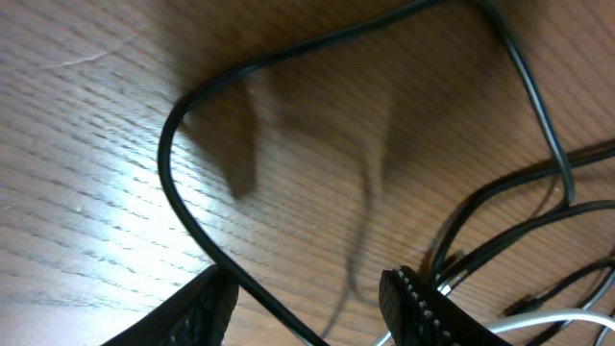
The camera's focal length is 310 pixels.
[INFO] the spot at [169, 159] z distance from camera (inches): 3.9
[INFO] Euclidean the spot at [7, 146]–the spot at [169, 159] (inches): 1.7
[INFO] estimated depth of the spot at [7, 146] (inches): 3.5
[INFO] the spot at [171, 307] camera distance (inches): 2.6
[INFO] dist the spot at [179, 110] to the spot at [82, 290] (inches): 3.3
[INFO] the spot at [179, 110] distance from viewpoint (inches): 3.7
[INFO] depth reading for the spot at [82, 290] (inches): 4.6
[INFO] depth reading for the spot at [44, 160] (inches): 3.6
